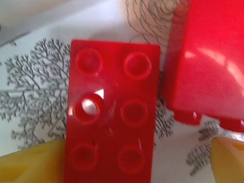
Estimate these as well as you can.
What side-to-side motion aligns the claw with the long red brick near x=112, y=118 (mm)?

10 mm left, roughly.

